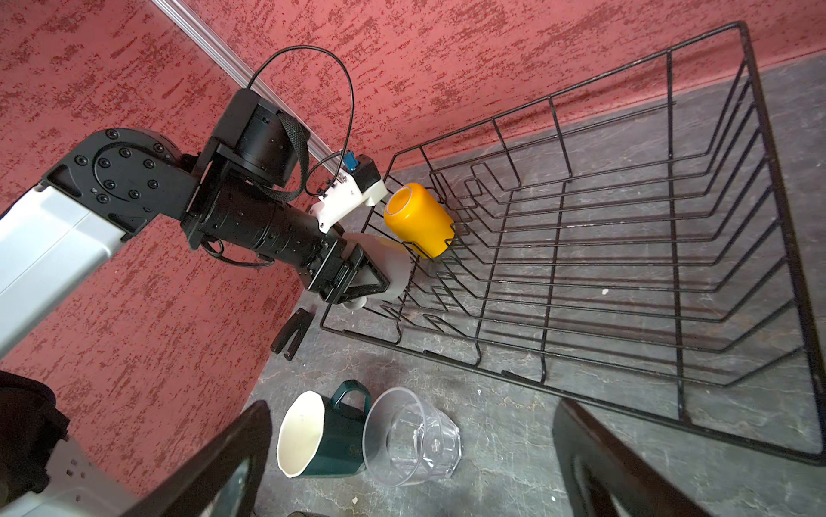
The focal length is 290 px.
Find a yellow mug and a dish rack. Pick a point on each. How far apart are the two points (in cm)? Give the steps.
Yellow mug: at (417, 218), depth ≈ 42.6 cm
Dish rack: at (615, 284), depth ≈ 32.5 cm
Gap across the image ≈ 23.3 cm
Depth gap = 42.6 - 32.5 = 10.1 cm
Distance = √(gap across the image² + depth gap²) = √(23.3² + 10.1²) = 25.4 cm
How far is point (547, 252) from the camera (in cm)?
39.4
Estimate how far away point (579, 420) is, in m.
0.089
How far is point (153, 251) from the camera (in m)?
0.591
